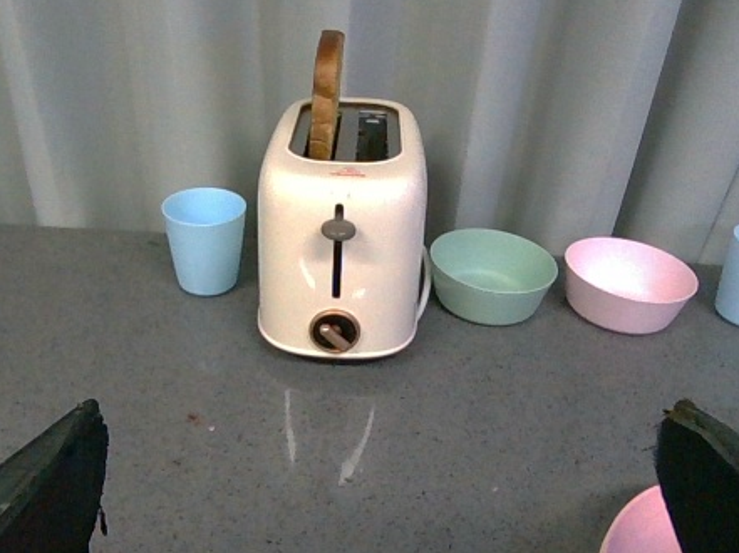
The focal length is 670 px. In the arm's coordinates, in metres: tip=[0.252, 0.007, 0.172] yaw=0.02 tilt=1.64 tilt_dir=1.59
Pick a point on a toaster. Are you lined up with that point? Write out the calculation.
Toaster: pixel (344, 273)
Spot straight below the gripper: below the picture
Offset right in the picture ≈ 0.014 m
Offset up in the picture ≈ 0.368 m
Picture right, in the arm's axes = (cos(yaw), sin(yaw)) = (cos(0.02), sin(0.02)) = (1.000, 0.020)
Picture up, in the arm's axes = (-sin(yaw), cos(yaw)) = (-0.020, 1.000)
Move = offset right * picture right + offset up * picture up = 0.014 * (1.000, 0.020) + 0.368 * (-0.020, 1.000) = (0.007, 0.368) m
Goal = tip + move = (0.252, 0.007) + (0.007, 0.368) = (0.259, 0.375) m
Length of the move = sqrt(0.007^2 + 0.368^2) = 0.368 m
Lined up (within 0.02 m)? 0.368 >= 0.02, so no
